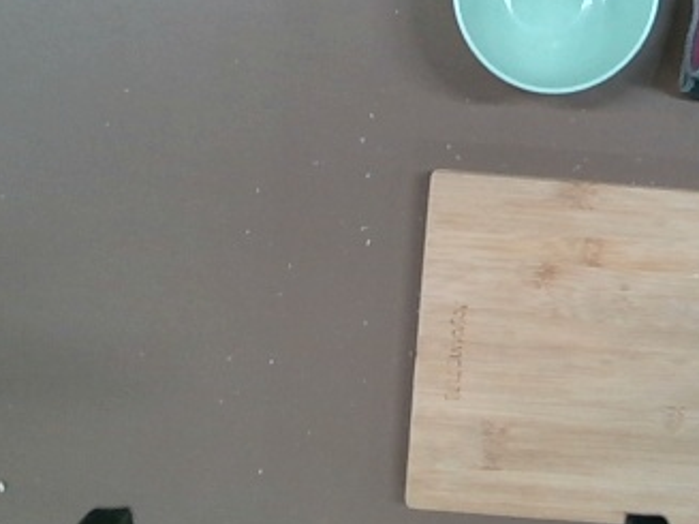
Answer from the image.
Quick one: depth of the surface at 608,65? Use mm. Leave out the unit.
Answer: 471
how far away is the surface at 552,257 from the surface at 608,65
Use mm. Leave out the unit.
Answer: 132
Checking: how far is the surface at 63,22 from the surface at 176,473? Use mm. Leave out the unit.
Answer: 320
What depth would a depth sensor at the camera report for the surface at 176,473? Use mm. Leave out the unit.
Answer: 616
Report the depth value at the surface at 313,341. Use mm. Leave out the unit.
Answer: 583
